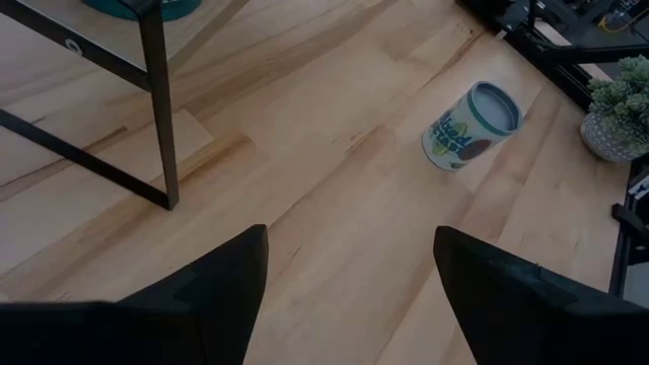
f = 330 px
Q1. How far would the fingers have to move in a straight line to touch the tall can? Reply in plain English.
A1. Roughly 11 in.

